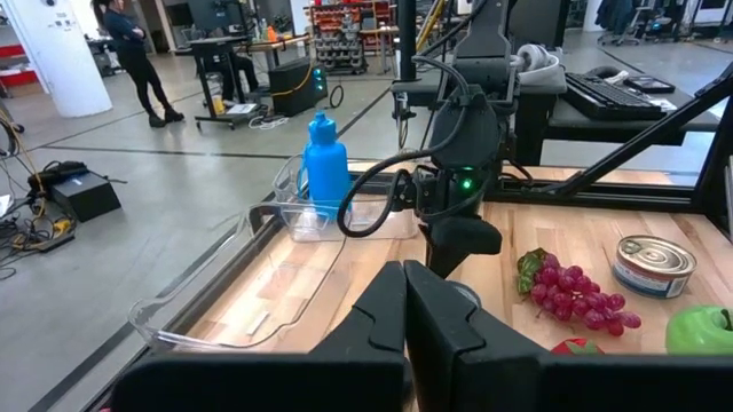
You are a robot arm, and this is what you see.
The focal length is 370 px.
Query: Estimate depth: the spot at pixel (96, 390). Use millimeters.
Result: 1407 millimeters
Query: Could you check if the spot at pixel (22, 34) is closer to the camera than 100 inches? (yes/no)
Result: no
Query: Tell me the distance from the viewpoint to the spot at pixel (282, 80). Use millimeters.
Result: 4321 millimeters
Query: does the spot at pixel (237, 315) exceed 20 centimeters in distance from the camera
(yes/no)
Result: yes
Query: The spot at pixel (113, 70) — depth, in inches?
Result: 230.1 inches
